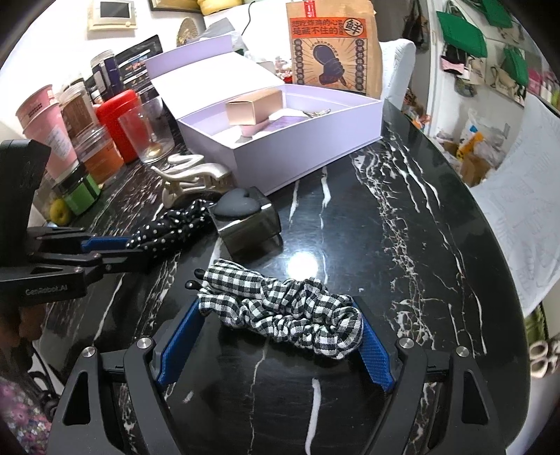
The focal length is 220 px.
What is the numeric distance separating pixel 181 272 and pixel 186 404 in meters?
0.102

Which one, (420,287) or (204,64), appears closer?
(420,287)

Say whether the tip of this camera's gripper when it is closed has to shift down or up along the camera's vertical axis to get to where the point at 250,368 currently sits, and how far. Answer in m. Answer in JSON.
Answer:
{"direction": "down", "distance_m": 0.038}

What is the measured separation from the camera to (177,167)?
0.207 meters

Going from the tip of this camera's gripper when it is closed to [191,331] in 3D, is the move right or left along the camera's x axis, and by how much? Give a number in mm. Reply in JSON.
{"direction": "left", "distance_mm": 42}

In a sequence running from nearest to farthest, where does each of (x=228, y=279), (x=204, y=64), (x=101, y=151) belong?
1. (x=228, y=279)
2. (x=101, y=151)
3. (x=204, y=64)

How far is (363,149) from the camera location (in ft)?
0.790

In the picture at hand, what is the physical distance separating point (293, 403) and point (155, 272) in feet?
0.483

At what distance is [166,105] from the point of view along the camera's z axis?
0.296m

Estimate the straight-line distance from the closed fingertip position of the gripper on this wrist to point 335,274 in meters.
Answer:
0.042

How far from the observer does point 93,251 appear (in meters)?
0.123

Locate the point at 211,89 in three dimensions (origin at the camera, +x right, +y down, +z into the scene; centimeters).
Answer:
(-11.9, -27.7, 31.5)

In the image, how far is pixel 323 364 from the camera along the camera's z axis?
0.339 ft

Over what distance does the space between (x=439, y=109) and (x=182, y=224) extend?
7.068ft

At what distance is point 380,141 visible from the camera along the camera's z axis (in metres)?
0.252

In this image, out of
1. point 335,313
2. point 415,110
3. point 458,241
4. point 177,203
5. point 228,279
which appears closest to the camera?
point 335,313

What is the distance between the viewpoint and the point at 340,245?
0.505 feet

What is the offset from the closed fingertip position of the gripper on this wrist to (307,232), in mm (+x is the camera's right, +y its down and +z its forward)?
(24, -42, 38)

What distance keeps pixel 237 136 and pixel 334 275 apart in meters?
0.271

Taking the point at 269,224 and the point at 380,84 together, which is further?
the point at 380,84

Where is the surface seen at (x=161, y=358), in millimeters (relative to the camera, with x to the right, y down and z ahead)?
(-42, 44, 63)

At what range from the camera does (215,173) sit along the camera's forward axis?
0.186m

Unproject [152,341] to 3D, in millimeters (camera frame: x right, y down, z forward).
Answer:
(-50, 41, 69)

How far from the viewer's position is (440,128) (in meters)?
1.350

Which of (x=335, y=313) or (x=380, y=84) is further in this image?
(x=380, y=84)

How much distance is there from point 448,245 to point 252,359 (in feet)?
0.559

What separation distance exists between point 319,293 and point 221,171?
14.4cm
